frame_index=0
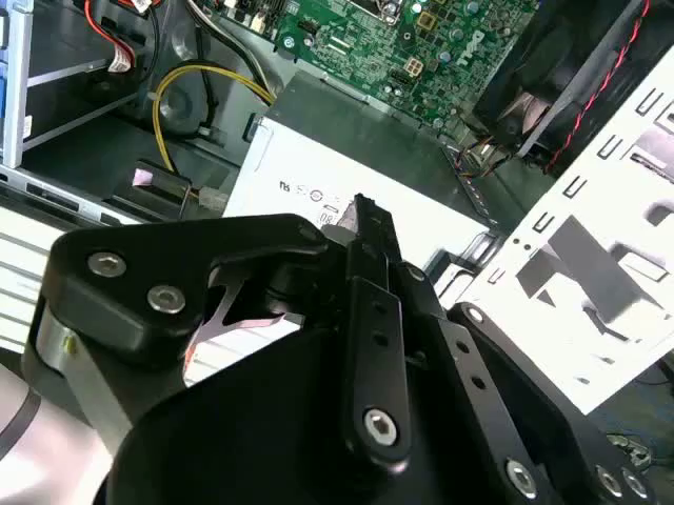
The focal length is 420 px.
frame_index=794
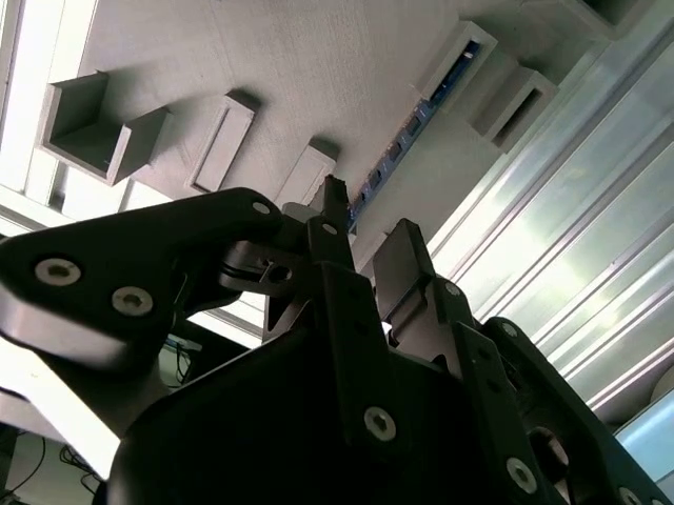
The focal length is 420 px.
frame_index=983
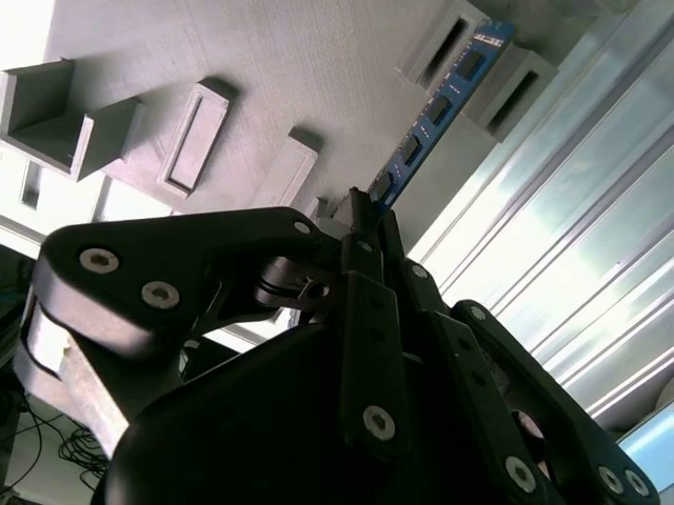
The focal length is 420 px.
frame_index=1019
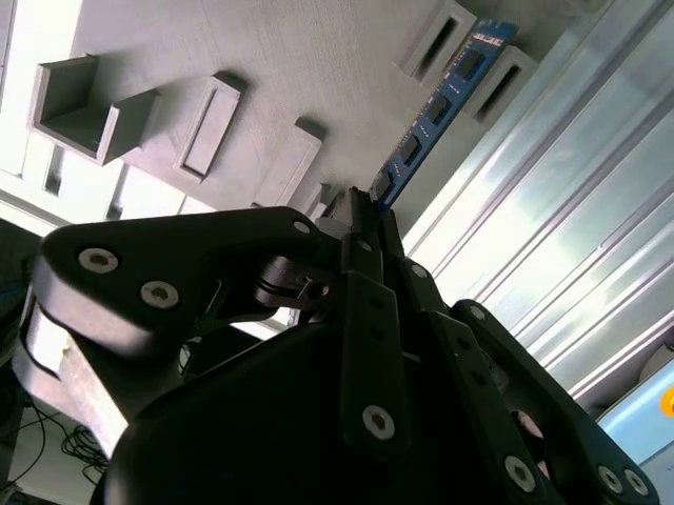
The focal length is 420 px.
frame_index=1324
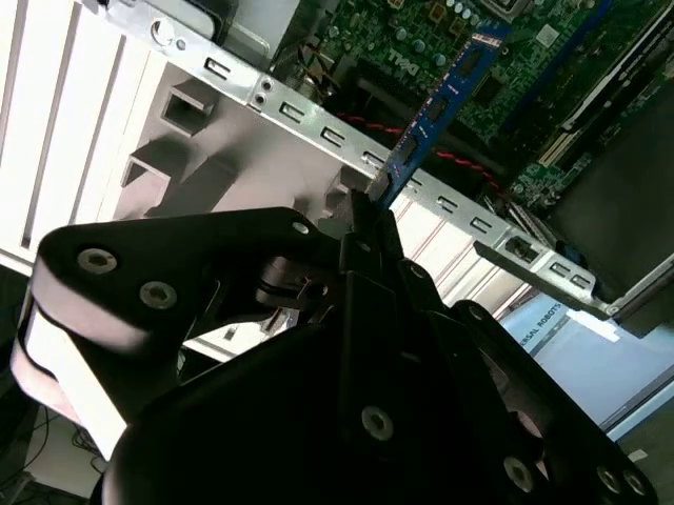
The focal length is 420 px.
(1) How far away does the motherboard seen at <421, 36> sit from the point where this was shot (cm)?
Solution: 31.0
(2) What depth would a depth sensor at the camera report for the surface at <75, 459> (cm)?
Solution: 187.5
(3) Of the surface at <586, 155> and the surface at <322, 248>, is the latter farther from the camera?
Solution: no
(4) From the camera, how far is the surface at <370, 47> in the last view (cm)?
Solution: 30.7
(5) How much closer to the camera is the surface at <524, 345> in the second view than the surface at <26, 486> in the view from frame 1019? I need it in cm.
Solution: 160.8
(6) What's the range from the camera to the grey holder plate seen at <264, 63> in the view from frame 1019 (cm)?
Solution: 20.9
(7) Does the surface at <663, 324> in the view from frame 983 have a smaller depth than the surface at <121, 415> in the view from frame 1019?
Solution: no
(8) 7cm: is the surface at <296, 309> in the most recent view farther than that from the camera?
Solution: yes
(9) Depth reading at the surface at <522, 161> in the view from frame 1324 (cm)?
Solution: 28.8
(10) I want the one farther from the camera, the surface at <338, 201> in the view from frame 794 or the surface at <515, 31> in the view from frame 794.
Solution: surface at <515, 31> in the view from frame 794
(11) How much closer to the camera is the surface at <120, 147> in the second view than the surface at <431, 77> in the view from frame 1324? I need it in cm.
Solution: 13.7
